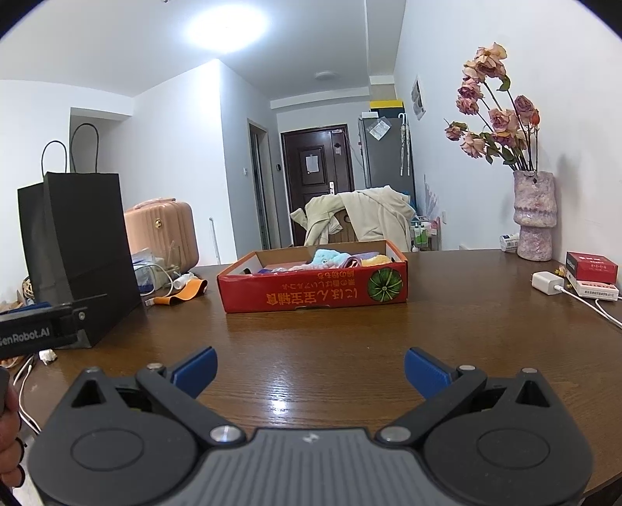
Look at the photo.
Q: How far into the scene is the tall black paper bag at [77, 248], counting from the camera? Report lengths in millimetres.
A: 390 mm
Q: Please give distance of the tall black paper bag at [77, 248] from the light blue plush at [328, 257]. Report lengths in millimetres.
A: 498 mm
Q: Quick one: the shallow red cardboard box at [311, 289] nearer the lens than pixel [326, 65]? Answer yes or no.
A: Yes
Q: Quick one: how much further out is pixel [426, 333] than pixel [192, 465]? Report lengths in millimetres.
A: 313 mm
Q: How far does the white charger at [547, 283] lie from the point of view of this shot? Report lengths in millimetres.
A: 389 mm
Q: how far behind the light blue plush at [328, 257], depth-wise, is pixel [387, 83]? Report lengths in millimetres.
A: 2465 mm
